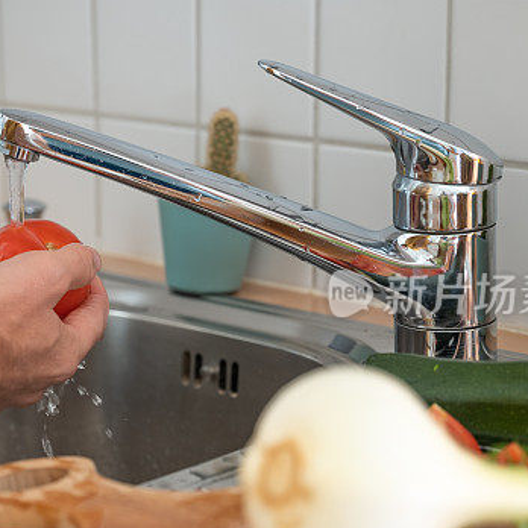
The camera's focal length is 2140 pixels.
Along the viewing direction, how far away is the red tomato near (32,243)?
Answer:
~1.37 meters
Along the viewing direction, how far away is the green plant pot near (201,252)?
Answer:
~1.53 meters
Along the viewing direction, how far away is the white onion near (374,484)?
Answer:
~0.98 meters
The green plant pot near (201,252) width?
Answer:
~0.08 meters
